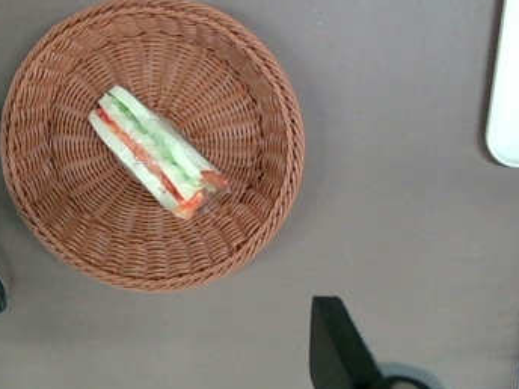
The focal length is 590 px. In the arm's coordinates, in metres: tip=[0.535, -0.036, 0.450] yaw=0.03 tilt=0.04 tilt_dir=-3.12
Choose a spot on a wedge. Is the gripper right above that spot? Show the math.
Wedge: pixel (157, 151)
Spot straight below the gripper: (192, 98)
Error right in the image ≈ -0.029 m
Error up in the image ≈ -0.036 m
Image right, in the arm's axes = (cos(yaw), sin(yaw)) = (cos(0.03), sin(0.03)) = (1.000, 0.030)
Image up, in the arm's axes = (-sin(yaw), cos(yaw)) = (-0.030, 1.000)
Move = error right × image right + error up × image up = -0.029 × (1.000, 0.030) + (-0.036) × (-0.030, 1.000) = (-0.028, -0.037) m
Goal = tip + move = (0.535, -0.036) + (-0.028, -0.037) = (0.507, -0.073) m
Length of the move = √((-0.028)² + (-0.037)²) = 0.046 m
Lined up (within 0.02 m)? 0.046 ≥ 0.02, so no
